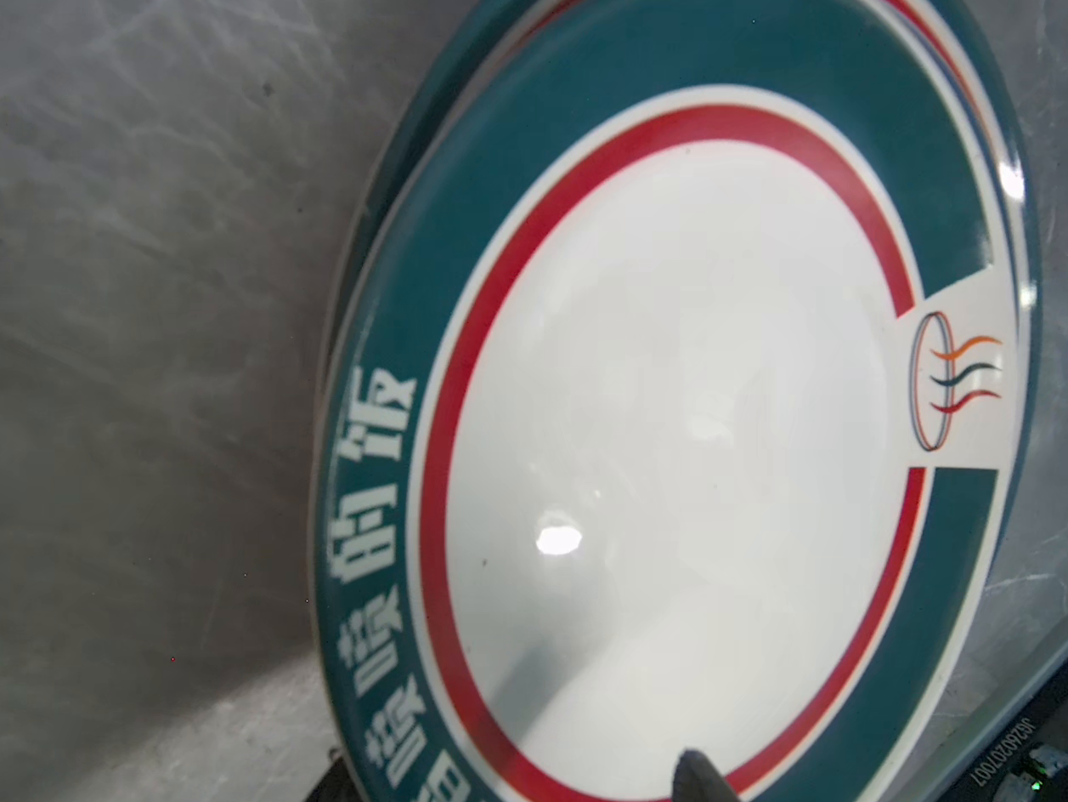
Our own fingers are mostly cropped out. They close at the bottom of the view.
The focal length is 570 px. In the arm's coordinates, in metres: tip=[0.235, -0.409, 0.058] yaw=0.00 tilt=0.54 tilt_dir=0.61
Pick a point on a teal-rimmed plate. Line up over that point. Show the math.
Teal-rimmed plate: pixel (676, 411)
Where the gripper would land: (492, 751)
Gap right in the picture ≈ 0.046 m
Gap up in the picture ≈ 0.055 m
Picture right, in the arm's axes = (cos(yaw), sin(yaw)) = (cos(0.00), sin(0.00)) = (1.000, 0.000)
Picture up, in the arm's axes = (-sin(yaw), cos(yaw)) = (0.000, 1.000)
Move = gap right × picture right + gap up × picture up = 0.046 × (1.000, 0.000) + 0.055 × (0.000, 1.000) = (0.046, 0.055) m
New position = tip + move = (0.235, -0.409) + (0.046, 0.055) = (0.281, -0.354) m
Length of the move = √(0.046² + 0.055²) = 0.072 m
Lined up already (within 0.02 m)? 0.072 ≥ 0.02, so no
